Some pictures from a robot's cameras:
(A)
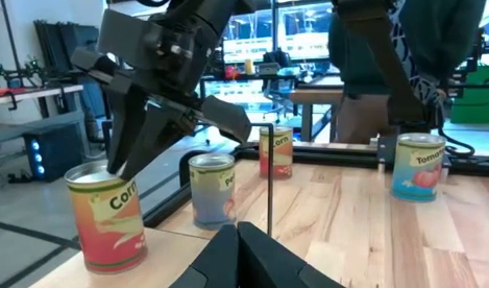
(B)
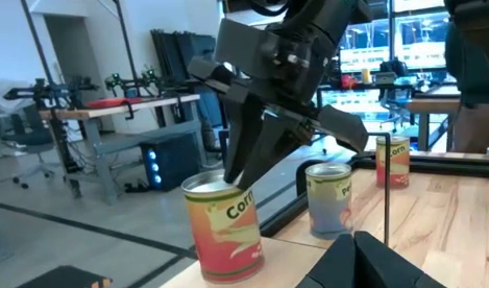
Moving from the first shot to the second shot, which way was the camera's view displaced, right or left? left
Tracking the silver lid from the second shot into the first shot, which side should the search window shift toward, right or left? left
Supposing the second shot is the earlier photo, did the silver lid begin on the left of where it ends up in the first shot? no
